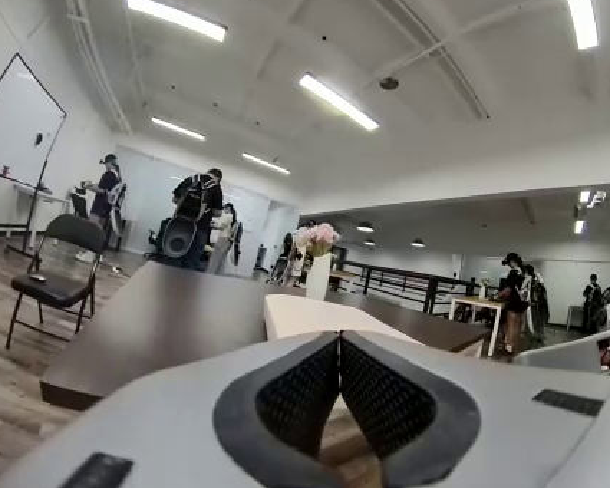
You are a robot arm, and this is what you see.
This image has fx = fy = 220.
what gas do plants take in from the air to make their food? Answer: they take in carbon dioxide.
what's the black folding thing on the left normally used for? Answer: it's a chair, so it's for sitting on.
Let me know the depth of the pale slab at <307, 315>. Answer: 1.4ft.
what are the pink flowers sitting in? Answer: they're in a white vase.
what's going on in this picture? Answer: a gripper is held over a dark table in a big white room, where several people wearing backpack-like gear are standing around in the background.
